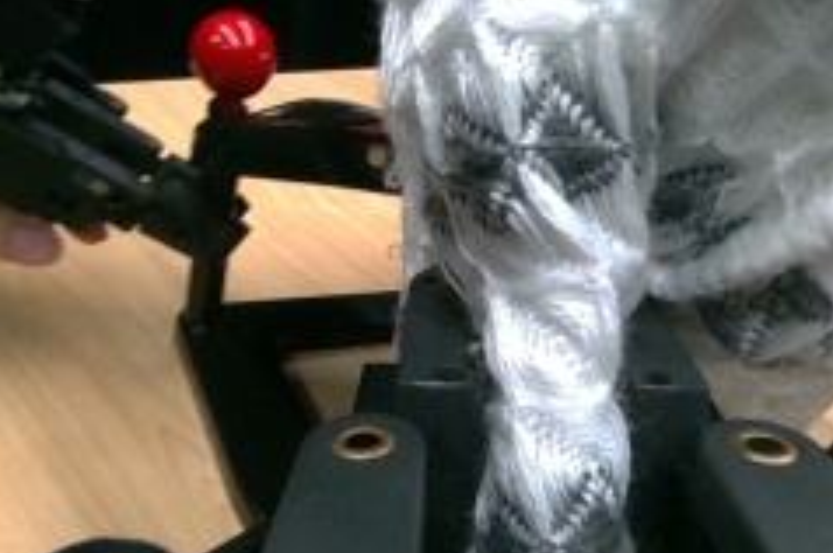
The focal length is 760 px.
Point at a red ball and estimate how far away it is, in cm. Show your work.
Location: (236, 50)
Edges: (204, 82), (263, 23)
Size in the image = sqrt((263 - 204)^2 + (82 - 23)^2) = 83 px
True size: about 3.2 cm
Depth = focal length * true size / size in the image = 760 * 3.2 / 83 = 29.3 cm
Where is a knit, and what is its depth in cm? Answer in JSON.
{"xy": [768, 92], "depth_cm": 8.5}
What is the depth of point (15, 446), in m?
0.28
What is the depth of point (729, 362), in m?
0.10
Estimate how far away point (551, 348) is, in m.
0.08
